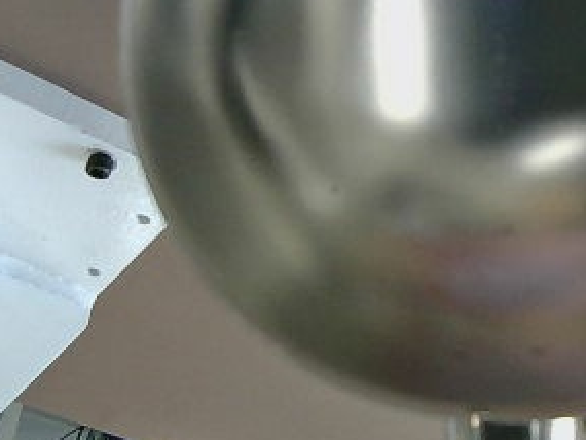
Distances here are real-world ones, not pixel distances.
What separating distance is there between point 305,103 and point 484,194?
29 mm

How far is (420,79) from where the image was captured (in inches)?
5.15

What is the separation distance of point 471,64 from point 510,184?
1.8 centimetres

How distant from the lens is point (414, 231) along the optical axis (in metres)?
0.131

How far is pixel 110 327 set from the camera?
54.1 cm

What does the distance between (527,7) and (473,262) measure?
3.6 cm

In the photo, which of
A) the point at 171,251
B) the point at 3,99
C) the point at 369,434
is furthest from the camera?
the point at 369,434

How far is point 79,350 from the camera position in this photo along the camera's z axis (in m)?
0.569

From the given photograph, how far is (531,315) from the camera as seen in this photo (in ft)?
0.412

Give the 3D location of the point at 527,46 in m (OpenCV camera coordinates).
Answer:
(0.032, -0.024, 0.128)

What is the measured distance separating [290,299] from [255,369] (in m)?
0.426

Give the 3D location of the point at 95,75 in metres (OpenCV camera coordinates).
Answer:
(-0.074, -0.055, 0.370)

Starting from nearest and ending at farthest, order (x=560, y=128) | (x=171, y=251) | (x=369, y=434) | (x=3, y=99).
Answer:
(x=560, y=128) < (x=3, y=99) < (x=171, y=251) < (x=369, y=434)

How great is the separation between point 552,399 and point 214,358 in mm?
442

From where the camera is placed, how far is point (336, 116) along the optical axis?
0.135 m

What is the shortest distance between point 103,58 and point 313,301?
0.250 metres

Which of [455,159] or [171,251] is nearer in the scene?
[455,159]

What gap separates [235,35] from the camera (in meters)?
0.139

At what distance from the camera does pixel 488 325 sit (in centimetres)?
12.5

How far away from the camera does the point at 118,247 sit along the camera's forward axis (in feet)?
1.459

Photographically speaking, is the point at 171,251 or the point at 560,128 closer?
the point at 560,128

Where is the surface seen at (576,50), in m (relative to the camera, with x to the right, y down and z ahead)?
(0.040, -0.024, 0.129)

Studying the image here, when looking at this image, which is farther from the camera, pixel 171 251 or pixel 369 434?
pixel 369 434
